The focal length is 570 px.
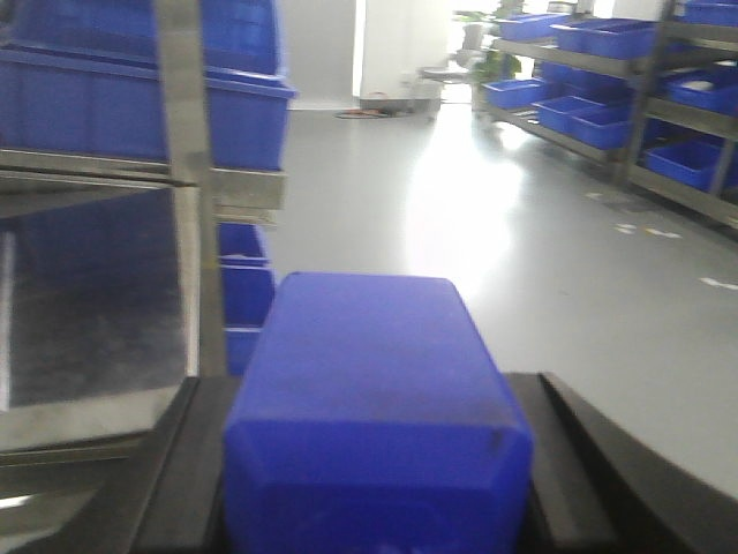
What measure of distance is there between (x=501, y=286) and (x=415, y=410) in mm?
2403

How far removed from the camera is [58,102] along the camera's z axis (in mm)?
832

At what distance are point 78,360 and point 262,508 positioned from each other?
0.481 metres

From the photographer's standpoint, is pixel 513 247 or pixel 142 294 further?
pixel 513 247

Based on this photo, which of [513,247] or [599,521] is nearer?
[599,521]

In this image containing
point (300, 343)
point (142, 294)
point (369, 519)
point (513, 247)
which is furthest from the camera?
point (513, 247)

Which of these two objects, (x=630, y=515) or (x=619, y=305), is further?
(x=619, y=305)

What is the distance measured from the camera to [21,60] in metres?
0.818

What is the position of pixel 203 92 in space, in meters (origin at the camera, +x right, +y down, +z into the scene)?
(-0.225, -0.226, 0.789)

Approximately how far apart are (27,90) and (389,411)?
3.048 feet

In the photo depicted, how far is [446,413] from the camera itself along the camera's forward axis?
0.077m

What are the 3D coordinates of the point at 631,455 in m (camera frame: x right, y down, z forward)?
(0.038, 0.029, 0.083)

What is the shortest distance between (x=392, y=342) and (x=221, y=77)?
0.881 m

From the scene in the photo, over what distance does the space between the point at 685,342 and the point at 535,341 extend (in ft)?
1.782

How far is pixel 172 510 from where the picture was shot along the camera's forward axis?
0.252 feet

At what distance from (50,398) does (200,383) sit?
1.348 ft

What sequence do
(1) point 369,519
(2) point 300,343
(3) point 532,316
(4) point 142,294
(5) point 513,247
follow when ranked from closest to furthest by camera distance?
1. (1) point 369,519
2. (2) point 300,343
3. (4) point 142,294
4. (3) point 532,316
5. (5) point 513,247

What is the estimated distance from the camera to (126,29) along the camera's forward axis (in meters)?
0.983

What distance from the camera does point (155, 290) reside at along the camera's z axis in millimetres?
594

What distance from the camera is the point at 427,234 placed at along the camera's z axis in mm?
2903

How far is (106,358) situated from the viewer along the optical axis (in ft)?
1.617

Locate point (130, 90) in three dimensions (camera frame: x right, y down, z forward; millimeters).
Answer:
(-343, -242, 837)

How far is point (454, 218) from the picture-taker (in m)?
3.105
